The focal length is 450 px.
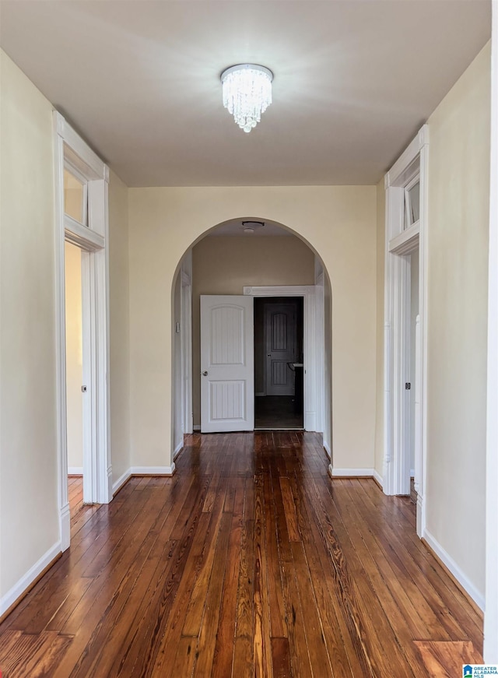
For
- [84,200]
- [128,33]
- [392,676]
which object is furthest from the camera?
[84,200]

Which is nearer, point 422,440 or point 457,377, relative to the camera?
point 457,377

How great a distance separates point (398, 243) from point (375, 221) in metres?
0.73

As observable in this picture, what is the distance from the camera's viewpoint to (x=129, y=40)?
7.15 feet

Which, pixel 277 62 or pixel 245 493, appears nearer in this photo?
pixel 277 62

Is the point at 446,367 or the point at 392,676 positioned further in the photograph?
the point at 446,367

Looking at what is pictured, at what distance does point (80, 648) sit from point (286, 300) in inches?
356

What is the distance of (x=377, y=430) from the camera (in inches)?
171

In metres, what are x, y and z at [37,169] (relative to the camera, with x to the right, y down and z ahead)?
(-1.22, -0.98, 2.61)

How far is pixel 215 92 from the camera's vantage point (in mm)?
2658

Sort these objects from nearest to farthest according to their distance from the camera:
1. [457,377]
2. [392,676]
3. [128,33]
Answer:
1. [392,676]
2. [128,33]
3. [457,377]

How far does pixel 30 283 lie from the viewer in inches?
98.7

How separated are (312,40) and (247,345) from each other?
15.0 ft

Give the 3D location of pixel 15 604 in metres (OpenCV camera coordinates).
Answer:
(-1.19, 1.35, 2.29)

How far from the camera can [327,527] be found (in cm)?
326

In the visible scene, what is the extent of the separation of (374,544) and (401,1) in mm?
3004

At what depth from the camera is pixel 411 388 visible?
4.18 metres

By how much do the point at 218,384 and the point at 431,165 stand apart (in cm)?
424

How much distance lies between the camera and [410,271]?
4012 mm

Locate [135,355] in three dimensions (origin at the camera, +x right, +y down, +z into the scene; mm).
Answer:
(-1141, 164, 4512)

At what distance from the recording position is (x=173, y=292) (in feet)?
15.1

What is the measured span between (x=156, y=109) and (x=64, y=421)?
2.09m

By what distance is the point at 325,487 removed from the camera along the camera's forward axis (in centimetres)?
413
